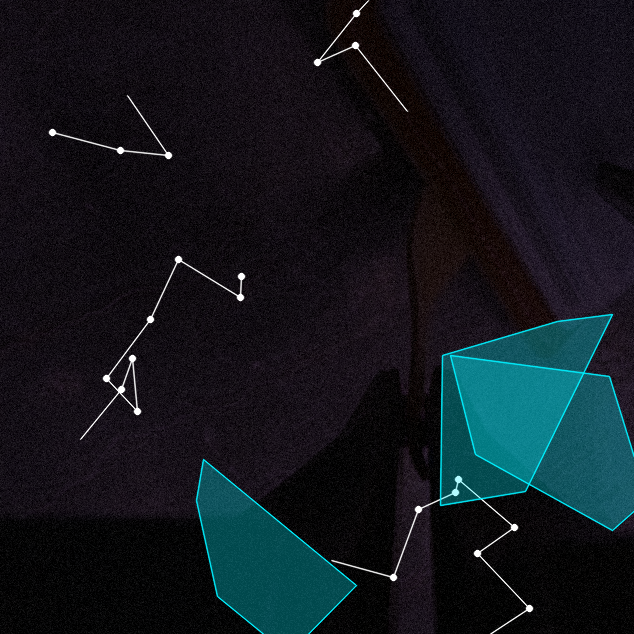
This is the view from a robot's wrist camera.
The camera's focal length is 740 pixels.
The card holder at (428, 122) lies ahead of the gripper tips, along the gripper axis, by 4 cm.
